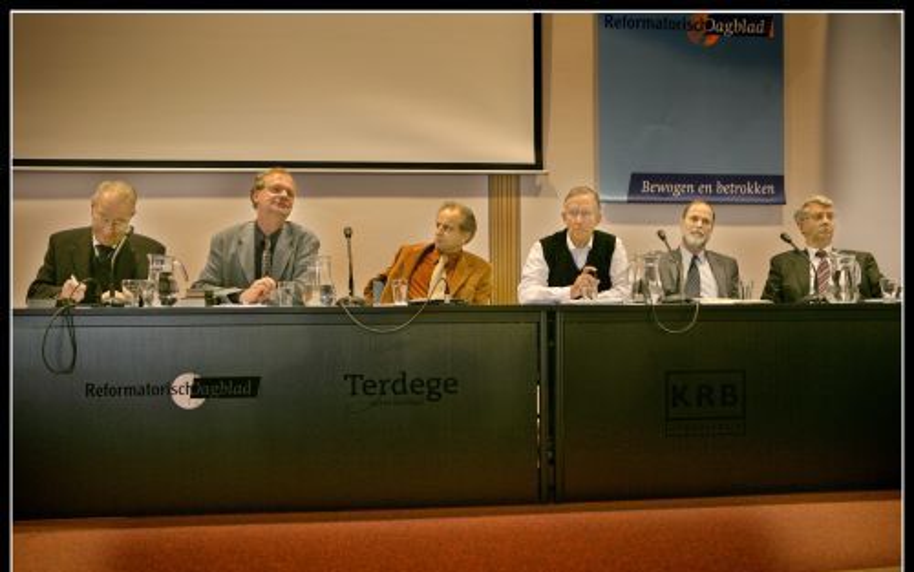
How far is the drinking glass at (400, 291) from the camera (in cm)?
274.4
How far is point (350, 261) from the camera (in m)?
2.416
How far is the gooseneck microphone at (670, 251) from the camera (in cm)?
254.2
